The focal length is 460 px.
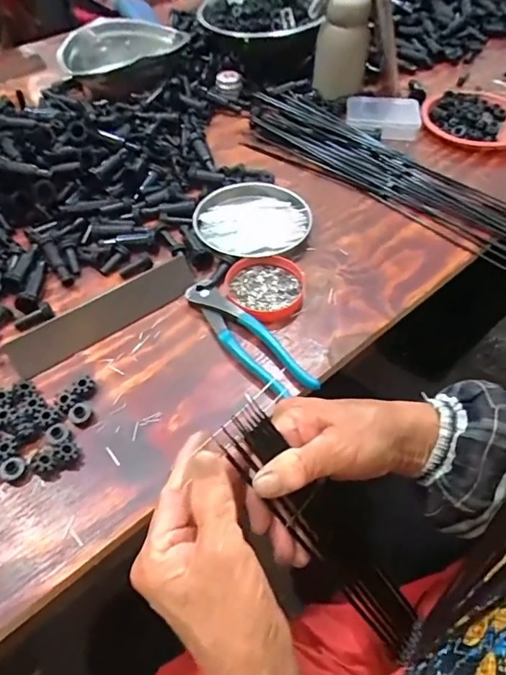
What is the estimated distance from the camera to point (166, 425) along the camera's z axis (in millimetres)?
398

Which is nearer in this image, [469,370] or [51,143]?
[51,143]

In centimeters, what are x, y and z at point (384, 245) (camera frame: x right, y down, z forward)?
(15.2, -10.6, 53.7)

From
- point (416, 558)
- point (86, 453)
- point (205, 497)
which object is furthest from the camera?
point (416, 558)

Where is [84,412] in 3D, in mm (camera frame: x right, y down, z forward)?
(-144, 64, 396)

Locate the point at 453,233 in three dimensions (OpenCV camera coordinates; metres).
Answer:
(0.239, -0.124, 0.553)

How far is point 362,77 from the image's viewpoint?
2.546 ft

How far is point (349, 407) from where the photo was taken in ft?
1.05

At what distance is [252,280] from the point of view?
497 millimetres

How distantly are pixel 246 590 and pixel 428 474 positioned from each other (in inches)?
6.74

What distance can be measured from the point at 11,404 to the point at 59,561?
13.9 cm

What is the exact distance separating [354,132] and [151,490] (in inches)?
21.50

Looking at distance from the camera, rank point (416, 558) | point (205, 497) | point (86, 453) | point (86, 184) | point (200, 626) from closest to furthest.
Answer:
1. point (200, 626)
2. point (205, 497)
3. point (86, 453)
4. point (416, 558)
5. point (86, 184)

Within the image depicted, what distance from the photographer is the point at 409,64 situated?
799 mm

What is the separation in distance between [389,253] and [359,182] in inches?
5.36

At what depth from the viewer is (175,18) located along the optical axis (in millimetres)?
944

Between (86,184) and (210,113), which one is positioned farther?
(210,113)

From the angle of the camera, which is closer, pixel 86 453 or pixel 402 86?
pixel 86 453

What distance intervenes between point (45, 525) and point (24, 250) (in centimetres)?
30.7

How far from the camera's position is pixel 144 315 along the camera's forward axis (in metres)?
0.48

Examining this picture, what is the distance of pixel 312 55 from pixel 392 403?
0.66 meters

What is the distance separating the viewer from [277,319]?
46.1 cm

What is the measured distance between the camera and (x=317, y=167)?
2.065 ft
